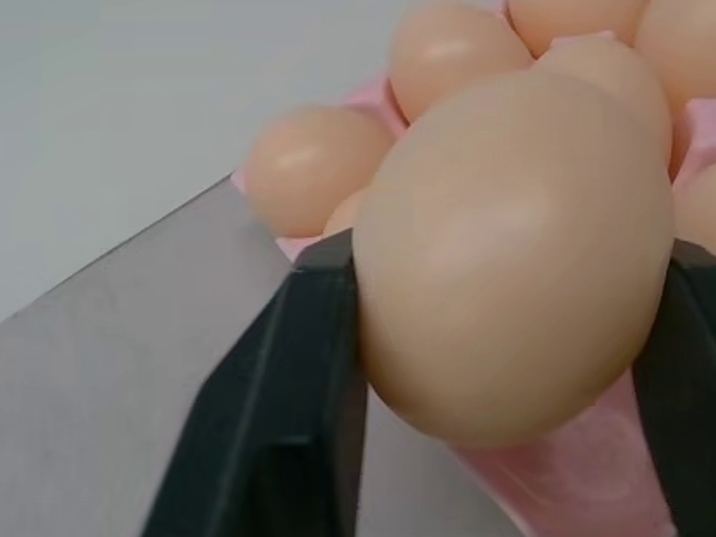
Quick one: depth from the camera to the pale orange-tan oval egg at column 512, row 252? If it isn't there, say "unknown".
7.1 cm

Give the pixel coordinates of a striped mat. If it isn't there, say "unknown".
unknown

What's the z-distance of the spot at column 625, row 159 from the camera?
7.5 cm

